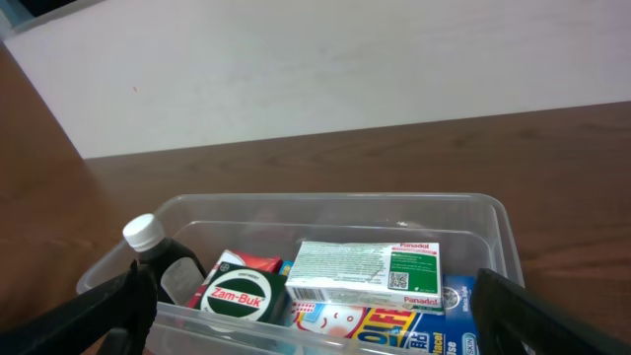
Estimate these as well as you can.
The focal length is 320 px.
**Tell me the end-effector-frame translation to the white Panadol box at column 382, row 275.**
right 5.1 cm, down 9.4 cm, forward 11.3 cm

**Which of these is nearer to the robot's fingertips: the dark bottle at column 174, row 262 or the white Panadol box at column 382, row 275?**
the white Panadol box

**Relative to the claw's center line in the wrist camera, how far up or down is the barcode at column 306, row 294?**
down 12.2 cm

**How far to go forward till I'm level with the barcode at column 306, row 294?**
12.3 cm

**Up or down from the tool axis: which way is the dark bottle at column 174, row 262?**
down

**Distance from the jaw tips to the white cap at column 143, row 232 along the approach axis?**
15.4 cm

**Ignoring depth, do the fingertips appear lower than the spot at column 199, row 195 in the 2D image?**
yes

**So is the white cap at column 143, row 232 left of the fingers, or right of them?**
left

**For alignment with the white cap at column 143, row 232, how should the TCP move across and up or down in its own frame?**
left 14.5 cm, down 8.5 cm

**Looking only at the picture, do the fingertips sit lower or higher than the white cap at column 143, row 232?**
lower

